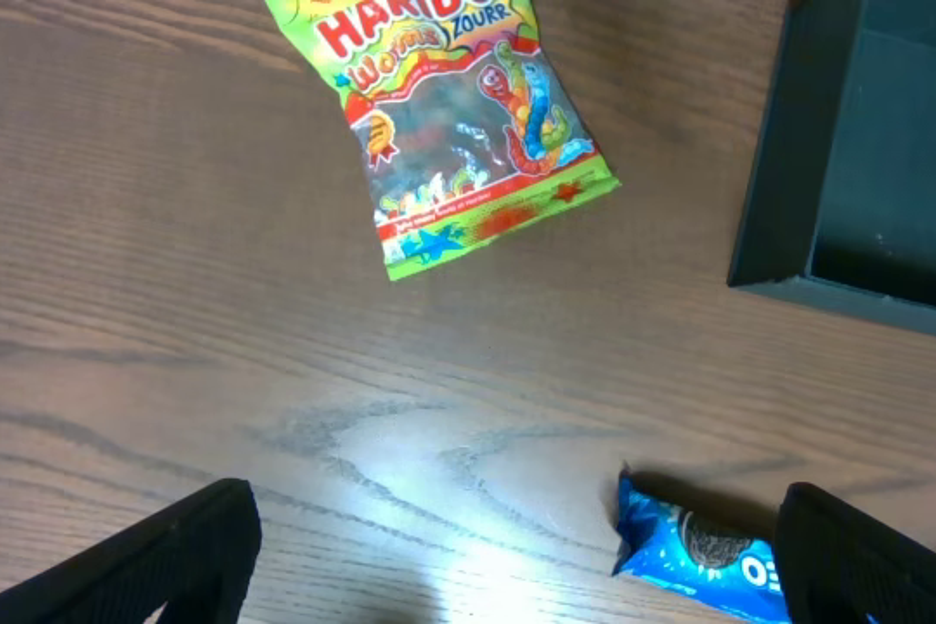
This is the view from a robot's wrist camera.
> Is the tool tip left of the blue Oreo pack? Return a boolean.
True
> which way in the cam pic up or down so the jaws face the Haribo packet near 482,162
up
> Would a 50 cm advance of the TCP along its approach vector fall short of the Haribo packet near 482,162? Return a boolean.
False
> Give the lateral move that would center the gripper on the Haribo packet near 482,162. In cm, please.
1.6 left
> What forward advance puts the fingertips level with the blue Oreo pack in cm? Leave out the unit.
14.1
